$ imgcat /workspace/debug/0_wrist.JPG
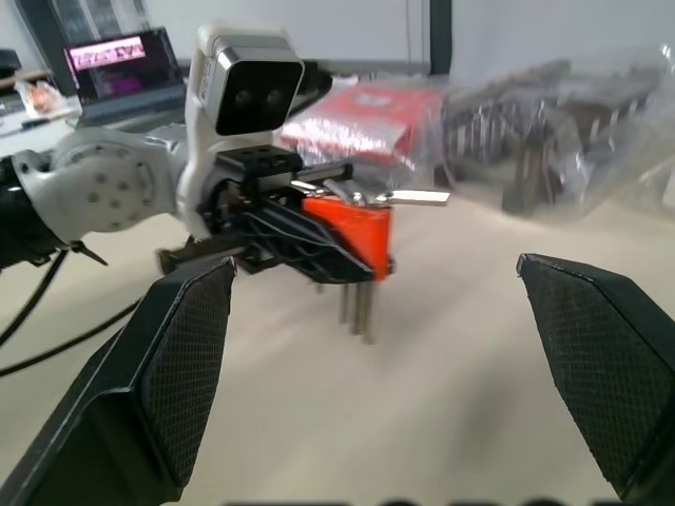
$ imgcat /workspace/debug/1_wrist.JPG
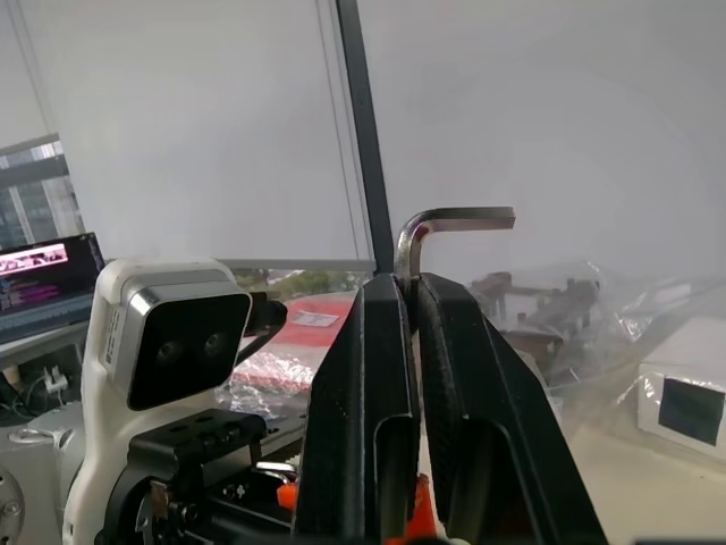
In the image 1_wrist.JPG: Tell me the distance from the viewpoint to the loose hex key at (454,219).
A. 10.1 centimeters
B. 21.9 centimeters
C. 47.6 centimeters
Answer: A.
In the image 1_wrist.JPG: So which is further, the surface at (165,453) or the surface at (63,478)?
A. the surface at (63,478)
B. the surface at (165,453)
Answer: A.
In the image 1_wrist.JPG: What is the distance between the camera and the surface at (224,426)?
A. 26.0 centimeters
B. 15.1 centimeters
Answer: B.
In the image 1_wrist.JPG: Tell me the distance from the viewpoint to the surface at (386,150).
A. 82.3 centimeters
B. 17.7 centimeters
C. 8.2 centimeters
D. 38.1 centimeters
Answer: A.
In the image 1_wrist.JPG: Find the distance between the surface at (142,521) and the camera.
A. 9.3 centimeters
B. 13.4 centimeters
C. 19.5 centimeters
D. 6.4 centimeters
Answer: B.
